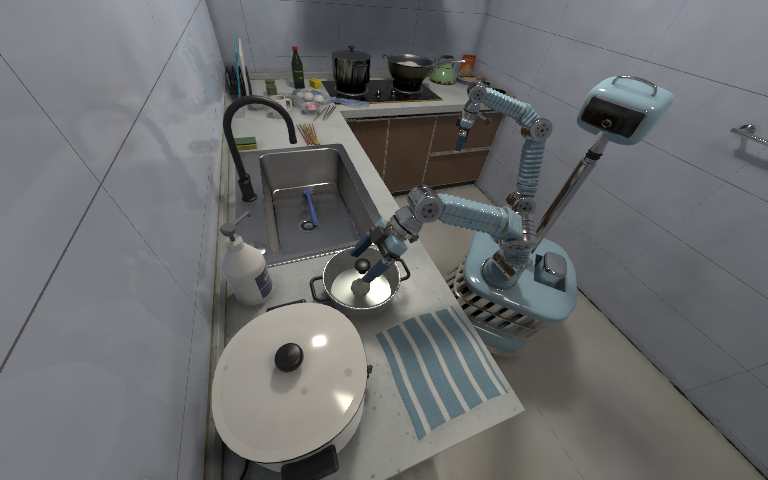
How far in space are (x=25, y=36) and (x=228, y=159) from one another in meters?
0.980

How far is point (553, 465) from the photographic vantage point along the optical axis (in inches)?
47.05

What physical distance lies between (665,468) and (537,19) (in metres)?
2.553

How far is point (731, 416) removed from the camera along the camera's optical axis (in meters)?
1.297

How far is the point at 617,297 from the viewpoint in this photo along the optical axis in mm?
1670

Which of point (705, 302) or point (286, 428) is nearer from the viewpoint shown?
point (286, 428)

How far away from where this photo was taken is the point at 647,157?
1.403 metres

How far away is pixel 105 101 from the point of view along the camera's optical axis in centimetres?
40.2

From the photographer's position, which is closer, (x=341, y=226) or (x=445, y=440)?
(x=445, y=440)

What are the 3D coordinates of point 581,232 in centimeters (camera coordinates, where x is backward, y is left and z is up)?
(-180.1, -130.2, 4.9)

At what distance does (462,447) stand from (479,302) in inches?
25.13

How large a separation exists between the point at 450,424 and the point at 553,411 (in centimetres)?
112.6

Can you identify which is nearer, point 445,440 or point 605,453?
point 445,440

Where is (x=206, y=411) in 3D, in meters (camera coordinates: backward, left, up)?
(-0.519, 0.337, -0.326)

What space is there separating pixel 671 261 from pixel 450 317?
4.711 feet

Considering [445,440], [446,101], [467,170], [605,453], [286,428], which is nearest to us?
[286,428]

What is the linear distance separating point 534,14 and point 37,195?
8.221ft

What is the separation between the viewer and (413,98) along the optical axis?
1933 millimetres

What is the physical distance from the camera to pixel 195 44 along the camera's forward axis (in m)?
1.091

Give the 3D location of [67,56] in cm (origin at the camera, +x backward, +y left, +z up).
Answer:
(-34.1, 39.5, 22.9)

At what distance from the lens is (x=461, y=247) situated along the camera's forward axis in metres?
2.081

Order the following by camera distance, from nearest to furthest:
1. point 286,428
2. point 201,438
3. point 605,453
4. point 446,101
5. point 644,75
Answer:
point 286,428 → point 201,438 → point 605,453 → point 644,75 → point 446,101

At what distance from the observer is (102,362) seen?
0.972 feet
